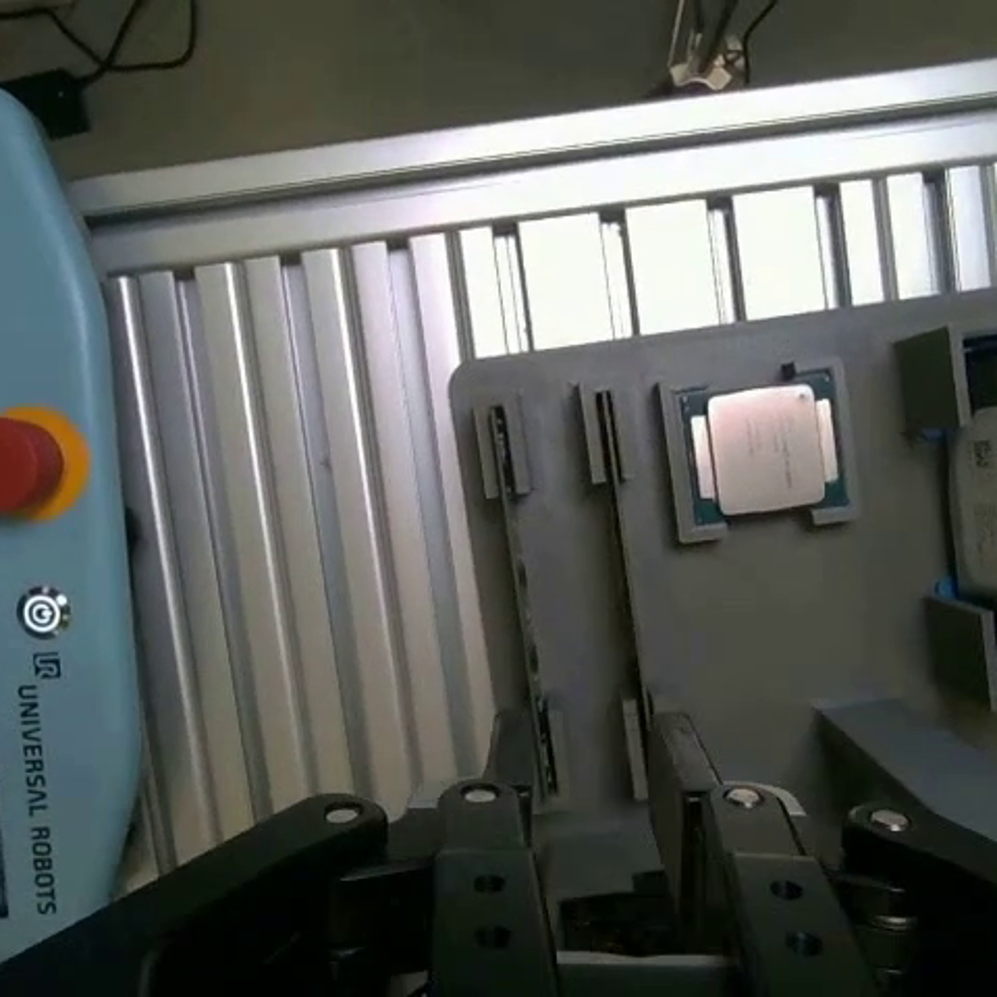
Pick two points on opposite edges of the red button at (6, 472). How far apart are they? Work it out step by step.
Physical span ~ 2.9 cm
Edges: (6, 418), (6, 514)
Span in the image = 514 - 418 = 96 px
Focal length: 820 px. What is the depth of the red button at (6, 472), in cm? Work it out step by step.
Distance = focal length * physical span / span in the image = 820 * 2.9 / 96 = 24.8 cm
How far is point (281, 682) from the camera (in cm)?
31.1
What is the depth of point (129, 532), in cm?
30.9
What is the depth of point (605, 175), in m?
0.302
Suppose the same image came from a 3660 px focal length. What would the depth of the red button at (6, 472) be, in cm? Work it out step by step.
Distance = focal length * physical span / span in the image = 3660 * 2.9 / 96 = 110.6 cm
